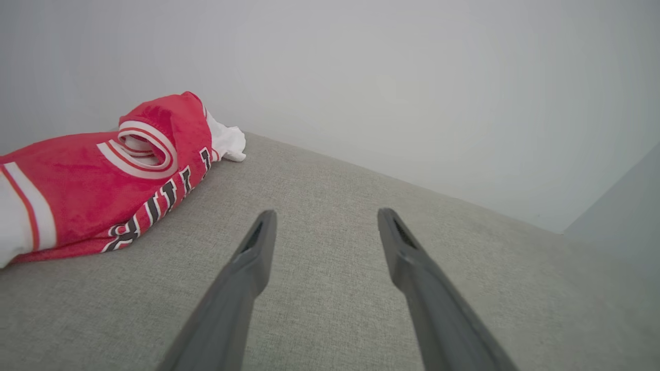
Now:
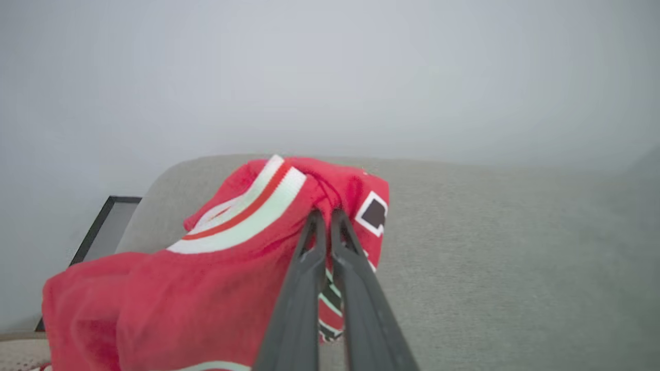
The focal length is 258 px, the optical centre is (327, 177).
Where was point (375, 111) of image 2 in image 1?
[303, 119]
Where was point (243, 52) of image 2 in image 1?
[204, 51]
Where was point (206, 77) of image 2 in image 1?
[169, 67]
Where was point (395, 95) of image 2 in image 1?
[318, 107]
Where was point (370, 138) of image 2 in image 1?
[298, 144]
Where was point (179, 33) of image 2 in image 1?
[157, 27]
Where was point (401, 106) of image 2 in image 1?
[324, 118]
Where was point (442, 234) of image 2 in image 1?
[328, 182]
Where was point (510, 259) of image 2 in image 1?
[379, 205]
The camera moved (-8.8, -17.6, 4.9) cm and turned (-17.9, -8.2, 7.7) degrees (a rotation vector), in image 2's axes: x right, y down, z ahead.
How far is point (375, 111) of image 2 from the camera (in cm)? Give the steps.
Match in image 1: (303, 119)
Lens distortion: small
With the camera's turn undone = (303, 119) rotated by (17.9, 8.2, -7.7) degrees = (325, 27)
Shift in y = 27 - 111 = -84 px
Pixels from centre = 27 - 177 = -150 px
Depth = (focal length * move down - pixels from centre * move ahead) / shift = (258 * (-17.6) - (-150) * 4.9) / (-84) = (-4540.8 - (-735)) / (-84) = -3805.8 / (-84) = 45.3 cm
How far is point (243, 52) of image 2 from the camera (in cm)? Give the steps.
Match in image 1: (204, 51)
Lens distortion: small
With the camera's turn undone = (204, 51) rotated by (17.9, 8.2, -7.7) degrees = (202, -37)
Shift in y = -37 - 52 = -89 px
Pixels from centre = -37 - 177 = -214 px
Depth = (focal length * move down - pixels from centre * move ahead) / shift = (258 * (-17.6) - (-214) * 4.9) / (-89) = (-4540.8 - (-1048.6)) / (-89) = -3492.2 / (-89) = 39.2 cm
